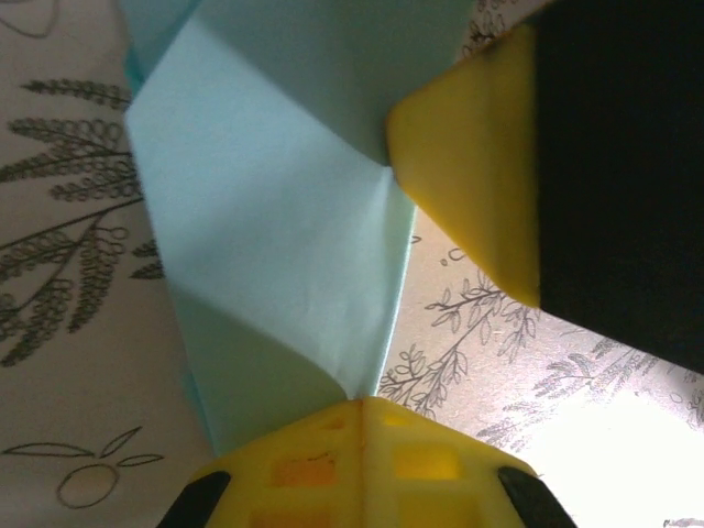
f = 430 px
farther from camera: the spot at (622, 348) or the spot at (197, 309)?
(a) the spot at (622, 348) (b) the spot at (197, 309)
(a)
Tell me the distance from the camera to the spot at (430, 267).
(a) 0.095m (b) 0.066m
(a)
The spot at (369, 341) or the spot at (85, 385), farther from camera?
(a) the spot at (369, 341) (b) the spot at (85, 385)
(a)
